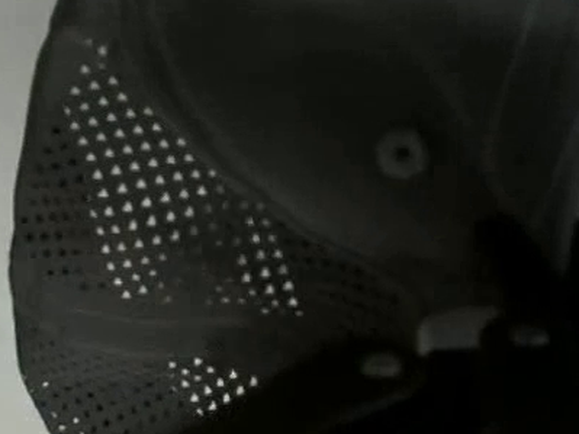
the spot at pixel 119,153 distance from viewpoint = 0.189 metres.
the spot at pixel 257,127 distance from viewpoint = 0.180 metres.
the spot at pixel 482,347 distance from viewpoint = 0.126 metres.
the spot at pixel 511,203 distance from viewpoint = 0.172 metres.
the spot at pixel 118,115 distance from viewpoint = 0.187 metres.
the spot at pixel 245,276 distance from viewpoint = 0.188 metres.
